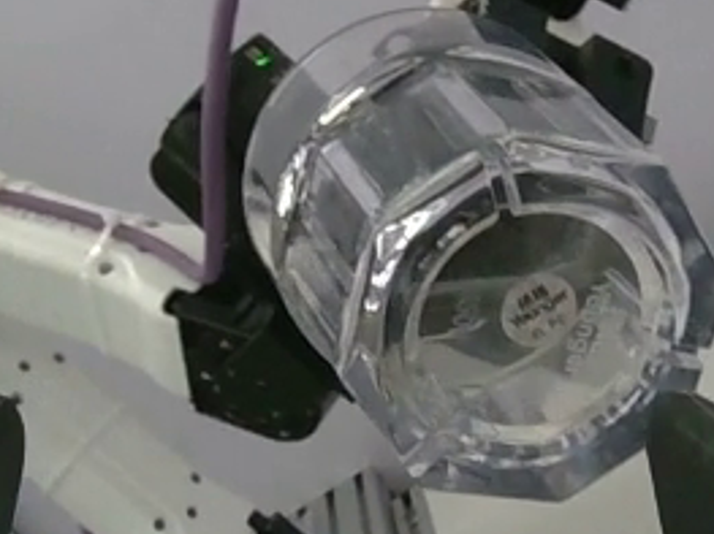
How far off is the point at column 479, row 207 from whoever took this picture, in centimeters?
16.6 cm
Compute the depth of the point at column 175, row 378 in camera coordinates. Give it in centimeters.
45.3 cm
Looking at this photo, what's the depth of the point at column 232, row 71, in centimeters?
36.8 cm
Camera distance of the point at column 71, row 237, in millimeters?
468 mm
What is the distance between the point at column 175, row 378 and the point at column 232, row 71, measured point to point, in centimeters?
14.7 cm
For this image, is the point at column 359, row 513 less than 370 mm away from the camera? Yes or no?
No
